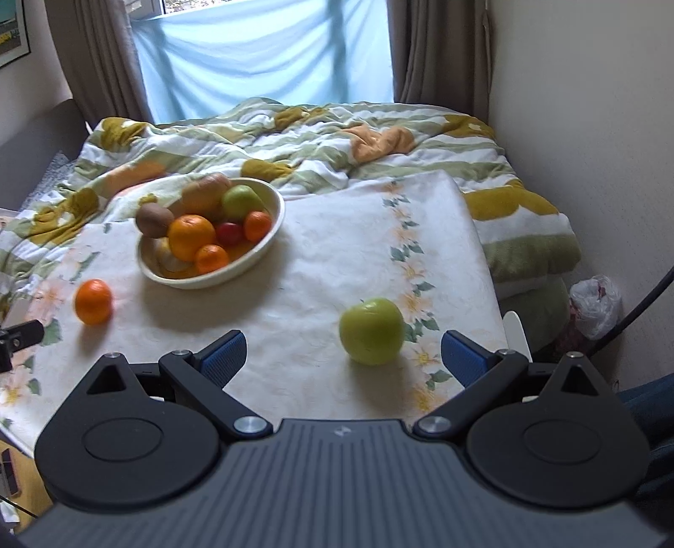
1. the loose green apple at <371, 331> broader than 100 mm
No.
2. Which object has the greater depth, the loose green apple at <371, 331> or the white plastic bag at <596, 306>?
The white plastic bag.
